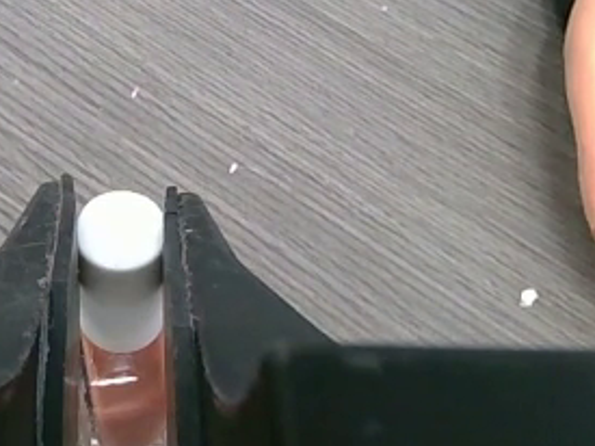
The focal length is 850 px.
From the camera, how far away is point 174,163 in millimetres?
219

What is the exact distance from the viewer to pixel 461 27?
0.871ft

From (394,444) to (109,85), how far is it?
204 millimetres

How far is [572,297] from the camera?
0.230m

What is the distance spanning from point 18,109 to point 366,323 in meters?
0.104

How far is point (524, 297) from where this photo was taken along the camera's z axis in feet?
0.744

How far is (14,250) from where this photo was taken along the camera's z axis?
0.355ft

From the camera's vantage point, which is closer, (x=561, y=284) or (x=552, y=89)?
(x=561, y=284)

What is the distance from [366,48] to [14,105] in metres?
0.104

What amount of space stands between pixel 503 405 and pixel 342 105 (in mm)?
209

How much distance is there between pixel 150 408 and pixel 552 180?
0.136 metres

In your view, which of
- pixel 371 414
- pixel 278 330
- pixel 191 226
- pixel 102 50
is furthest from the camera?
pixel 102 50

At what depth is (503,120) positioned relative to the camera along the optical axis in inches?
9.92

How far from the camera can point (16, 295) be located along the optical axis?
0.307 feet

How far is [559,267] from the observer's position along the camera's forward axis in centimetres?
23.3

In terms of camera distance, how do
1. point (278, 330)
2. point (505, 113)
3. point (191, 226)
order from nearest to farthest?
point (278, 330) → point (191, 226) → point (505, 113)

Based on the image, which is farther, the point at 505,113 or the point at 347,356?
the point at 505,113

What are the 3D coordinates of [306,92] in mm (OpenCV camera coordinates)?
(2, -37, 240)

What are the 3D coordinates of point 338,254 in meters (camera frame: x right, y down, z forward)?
(0.009, 0.007, 0.219)

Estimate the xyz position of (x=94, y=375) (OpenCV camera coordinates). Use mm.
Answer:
(-38, 28, 158)

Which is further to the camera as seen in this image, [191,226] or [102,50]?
[102,50]

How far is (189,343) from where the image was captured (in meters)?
0.087

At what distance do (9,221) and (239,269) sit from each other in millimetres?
111
